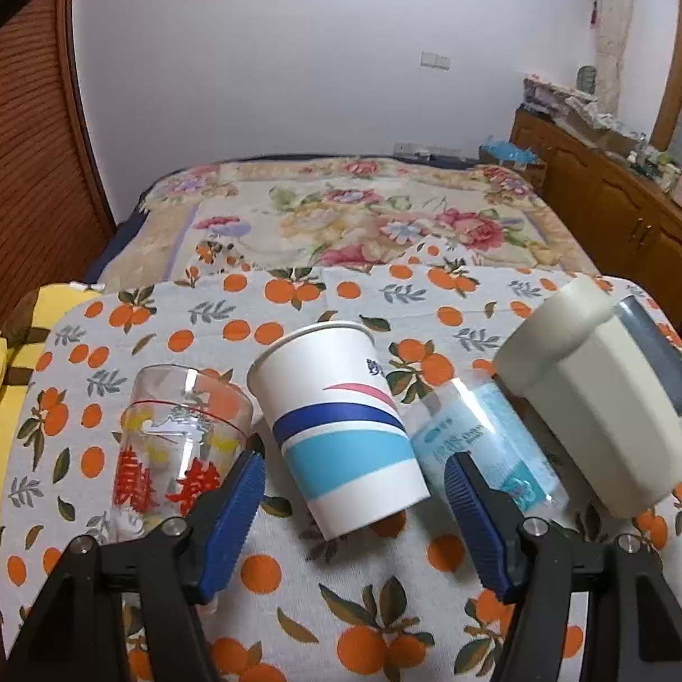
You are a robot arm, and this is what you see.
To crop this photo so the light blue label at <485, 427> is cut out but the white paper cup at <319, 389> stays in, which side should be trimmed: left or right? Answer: right
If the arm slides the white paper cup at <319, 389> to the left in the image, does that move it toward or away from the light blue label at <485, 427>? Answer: away from
